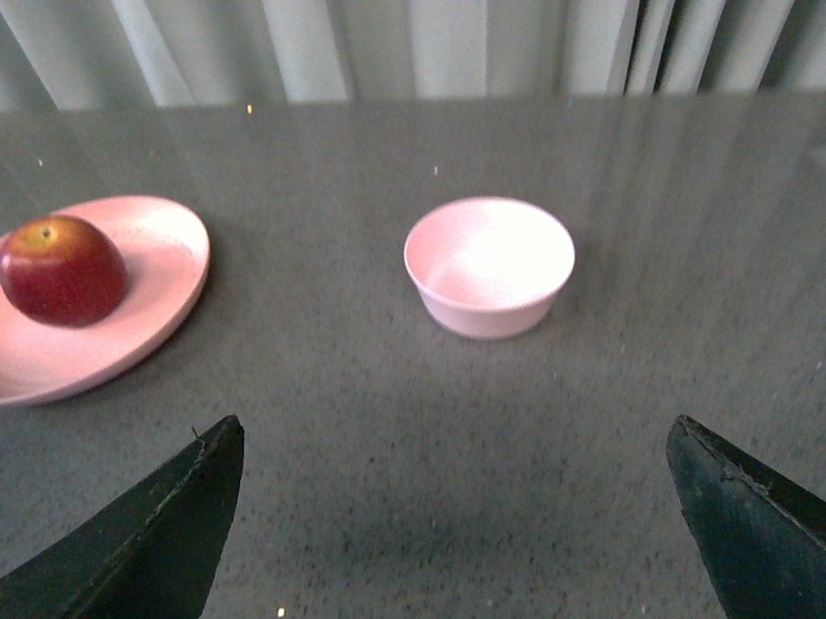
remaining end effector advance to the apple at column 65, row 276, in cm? The forward distance from the fingertips along the gripper's axis to the apple at column 65, row 276 is 25cm.
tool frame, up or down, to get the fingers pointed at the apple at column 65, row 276 To aim directly at the apple at column 65, row 276, the end effector must shift, in its own frame, down.
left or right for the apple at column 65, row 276 To center on the apple at column 65, row 276, the arm must translate left.
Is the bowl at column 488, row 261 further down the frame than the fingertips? No.
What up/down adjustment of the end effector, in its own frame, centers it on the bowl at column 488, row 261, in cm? For the arm to point straight at the bowl at column 488, row 261, its up/down shift in the gripper's own frame is 10cm down.
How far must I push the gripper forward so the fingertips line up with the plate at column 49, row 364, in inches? Measured along the approach axis, the fingertips are short of the plate at column 49, row 364 by 9in.
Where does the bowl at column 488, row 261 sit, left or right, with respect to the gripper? With respect to the fingers, the bowl at column 488, row 261 is located on the right.
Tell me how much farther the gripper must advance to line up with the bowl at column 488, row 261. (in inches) The forward distance from the fingertips along the gripper's axis to the bowl at column 488, row 261 is 12in.
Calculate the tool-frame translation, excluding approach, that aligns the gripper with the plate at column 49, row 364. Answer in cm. In gripper coordinates, pointing the fingers straight at the plate at column 49, row 364 calls for a shift of 28cm to the left and 15cm down.
